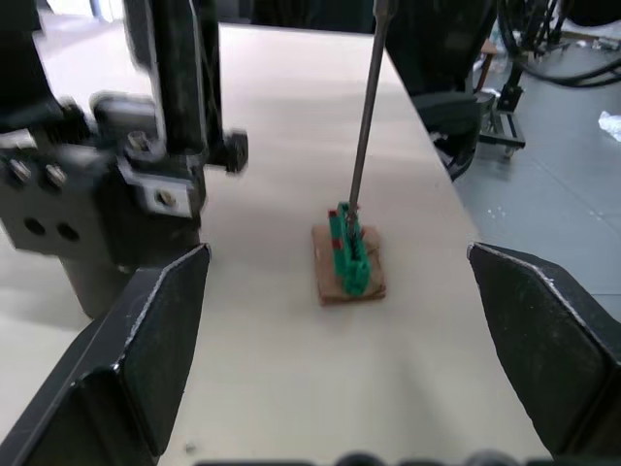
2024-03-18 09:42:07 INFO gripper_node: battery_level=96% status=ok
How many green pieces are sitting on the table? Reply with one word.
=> One
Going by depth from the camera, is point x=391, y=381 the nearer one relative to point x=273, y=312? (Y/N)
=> Y
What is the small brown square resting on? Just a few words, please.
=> On the pale tabletop
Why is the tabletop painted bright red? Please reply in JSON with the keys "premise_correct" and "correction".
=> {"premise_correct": false, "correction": "The tabletop is not red; it is a pale, whitish colour."}
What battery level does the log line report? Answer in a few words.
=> 96%
